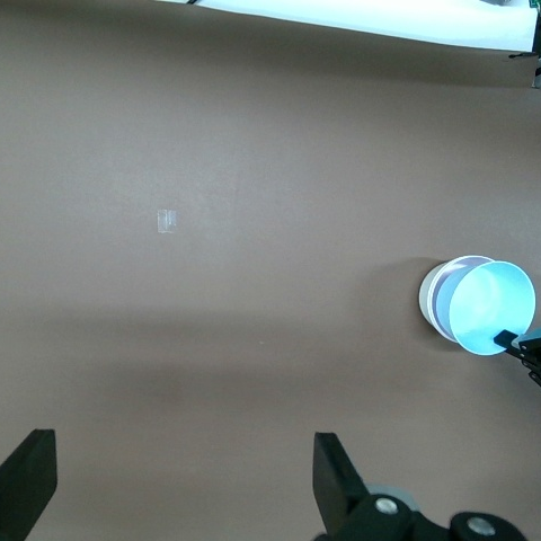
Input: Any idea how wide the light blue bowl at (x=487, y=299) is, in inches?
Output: Approximately 4.8 in.
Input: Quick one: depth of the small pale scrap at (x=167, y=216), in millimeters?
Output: Approximately 584 mm.
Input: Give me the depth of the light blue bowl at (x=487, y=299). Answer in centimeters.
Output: Approximately 60.5 cm.
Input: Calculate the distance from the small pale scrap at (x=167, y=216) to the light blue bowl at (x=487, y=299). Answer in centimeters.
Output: Approximately 45.8 cm.
